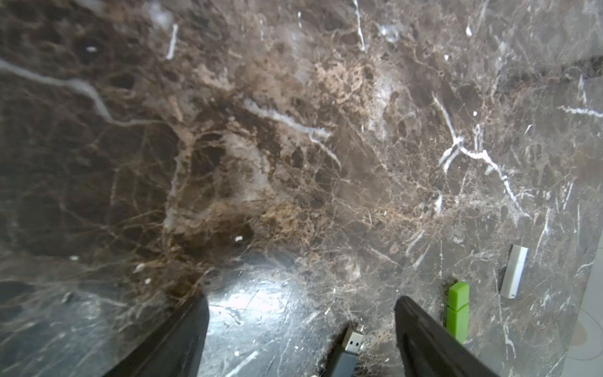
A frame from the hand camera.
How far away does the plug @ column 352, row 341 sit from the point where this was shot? 13.9 cm.
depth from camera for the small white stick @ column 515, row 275 23.2 cm.
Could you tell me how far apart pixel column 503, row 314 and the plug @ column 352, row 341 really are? 24.4 cm.
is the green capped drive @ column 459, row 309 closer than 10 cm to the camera No.
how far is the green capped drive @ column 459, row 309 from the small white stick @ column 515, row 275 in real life 10.9 cm.
